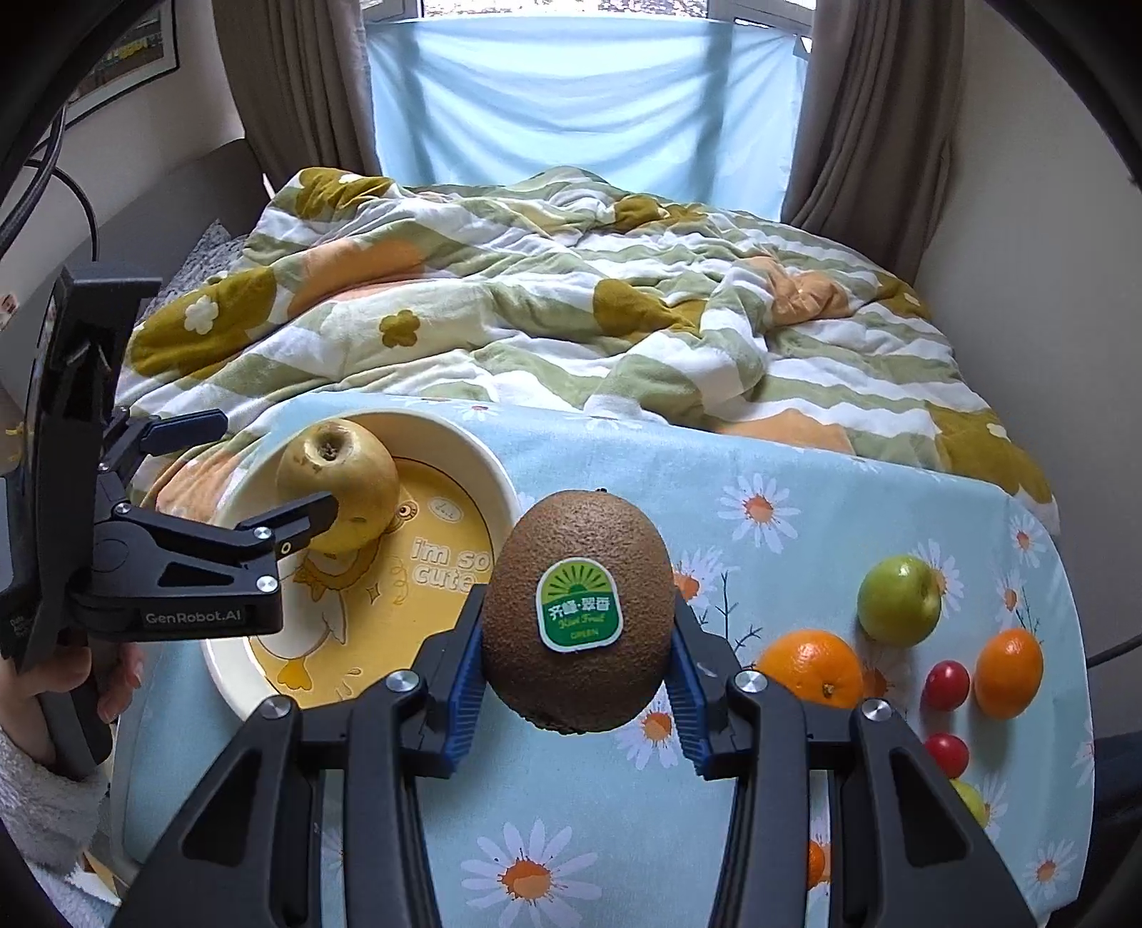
A gripper closing on the fuzzy brown stickered kiwi @ (580,587) needs an opening of about 1.7 inches.
From where the picture was taken, the fuzzy brown stickered kiwi @ (580,587) is about 3.6 inches away.
As the crow flies, the fuzzy brown stickered kiwi @ (580,587) to the green apple @ (898,600) is 7.3 inches.
